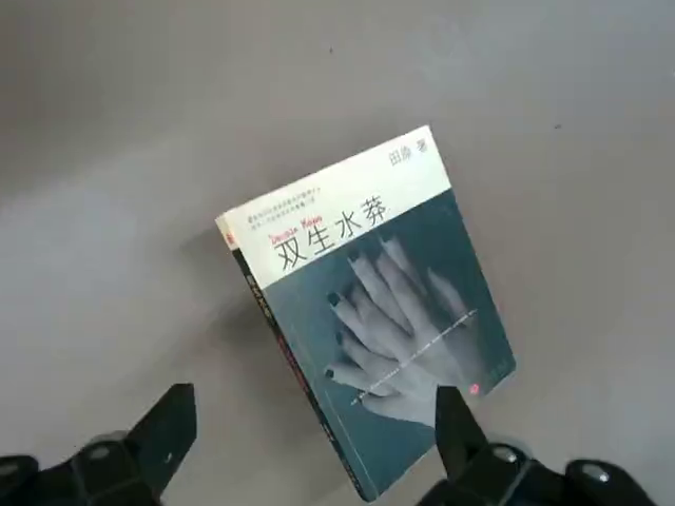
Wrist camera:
Would the book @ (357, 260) remain out ahead of the end effector after it moves 53 millimetres forward?
[A] No
[B] Yes
-> [B]
If the end effector should aim straight at the book, what in-plane move is needed?
[A] 18 millimetres right, 34 millimetres up
[B] 18 millimetres right, 34 millimetres down
-> [A]
